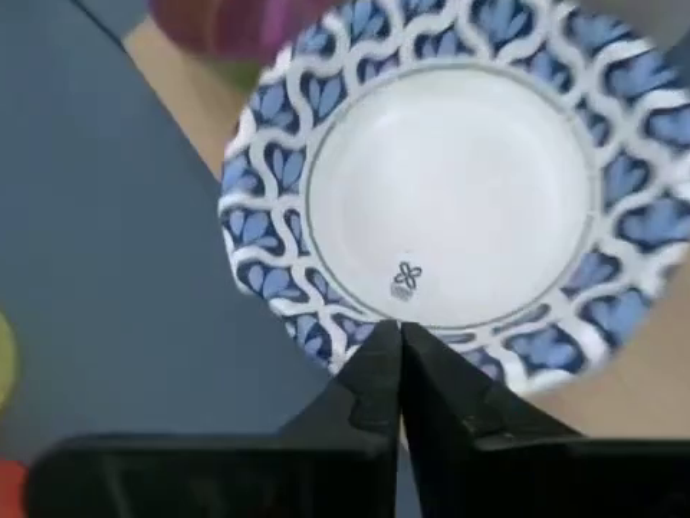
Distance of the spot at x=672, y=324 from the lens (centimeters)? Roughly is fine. 23 cm.
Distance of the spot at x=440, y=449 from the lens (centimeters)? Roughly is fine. 7 cm.
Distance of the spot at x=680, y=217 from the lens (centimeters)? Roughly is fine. 18 cm.
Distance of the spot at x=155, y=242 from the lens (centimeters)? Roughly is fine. 35 cm.
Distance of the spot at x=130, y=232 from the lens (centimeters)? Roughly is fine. 36 cm.
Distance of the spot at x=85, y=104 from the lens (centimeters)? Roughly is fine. 40 cm.
